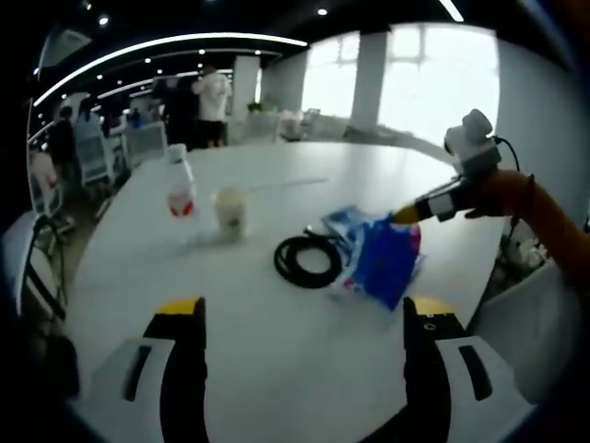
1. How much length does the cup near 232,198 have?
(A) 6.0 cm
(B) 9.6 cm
B
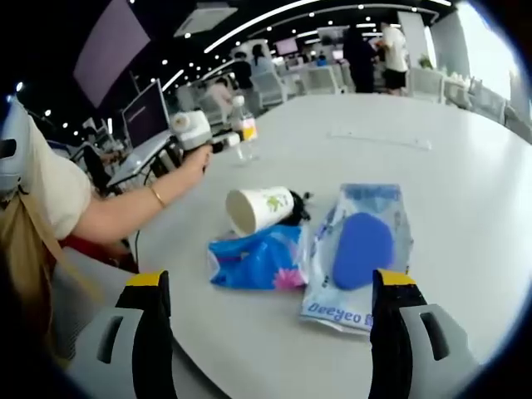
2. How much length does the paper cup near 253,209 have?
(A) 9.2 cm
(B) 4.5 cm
A
